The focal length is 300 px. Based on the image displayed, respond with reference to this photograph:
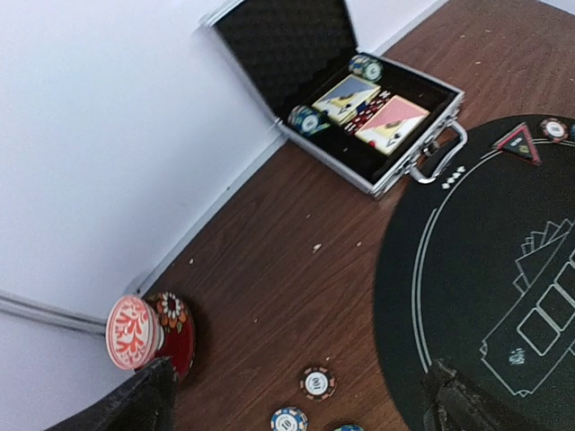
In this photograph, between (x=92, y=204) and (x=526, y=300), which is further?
(x=92, y=204)

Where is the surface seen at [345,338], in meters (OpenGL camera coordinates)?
(0.058, -0.131, -0.330)

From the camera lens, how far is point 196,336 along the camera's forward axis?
41.0cm

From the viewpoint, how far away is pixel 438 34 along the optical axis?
1.495 feet

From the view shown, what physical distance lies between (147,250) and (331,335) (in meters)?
0.34

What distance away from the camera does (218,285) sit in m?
0.43

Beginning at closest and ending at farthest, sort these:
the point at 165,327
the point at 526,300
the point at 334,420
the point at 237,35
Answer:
the point at 526,300 → the point at 334,420 → the point at 237,35 → the point at 165,327

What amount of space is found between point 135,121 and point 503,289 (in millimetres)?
490

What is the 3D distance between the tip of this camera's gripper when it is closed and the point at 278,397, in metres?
0.29

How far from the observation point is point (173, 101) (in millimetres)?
360

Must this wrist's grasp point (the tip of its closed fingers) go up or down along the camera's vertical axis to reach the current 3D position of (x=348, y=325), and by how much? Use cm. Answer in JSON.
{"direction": "down", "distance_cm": 6.4}

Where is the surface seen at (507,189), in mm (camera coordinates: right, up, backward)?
(262, 44, -311)

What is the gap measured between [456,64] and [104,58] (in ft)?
1.72

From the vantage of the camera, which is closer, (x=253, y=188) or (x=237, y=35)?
(x=237, y=35)

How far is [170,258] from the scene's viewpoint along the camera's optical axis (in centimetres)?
49.6

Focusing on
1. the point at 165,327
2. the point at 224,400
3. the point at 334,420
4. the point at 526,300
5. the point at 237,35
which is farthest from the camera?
the point at 165,327

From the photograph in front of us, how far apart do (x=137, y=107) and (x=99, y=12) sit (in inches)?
5.31

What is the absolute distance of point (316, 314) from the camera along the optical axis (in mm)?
356

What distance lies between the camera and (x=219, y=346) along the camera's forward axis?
1.277 feet

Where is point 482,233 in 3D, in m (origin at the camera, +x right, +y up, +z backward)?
(0.217, -0.011, -0.307)

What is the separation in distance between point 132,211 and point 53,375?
0.30m

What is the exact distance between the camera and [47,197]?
31.4cm

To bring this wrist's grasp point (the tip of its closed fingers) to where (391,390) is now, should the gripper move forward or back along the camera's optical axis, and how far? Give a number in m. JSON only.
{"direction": "forward", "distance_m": 0.191}

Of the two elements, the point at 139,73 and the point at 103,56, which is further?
the point at 139,73

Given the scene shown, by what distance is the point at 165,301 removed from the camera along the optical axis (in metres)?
0.44

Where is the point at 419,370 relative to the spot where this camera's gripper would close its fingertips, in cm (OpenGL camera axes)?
(13.1, -10.3, -18.8)

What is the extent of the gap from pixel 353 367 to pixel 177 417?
0.28 meters
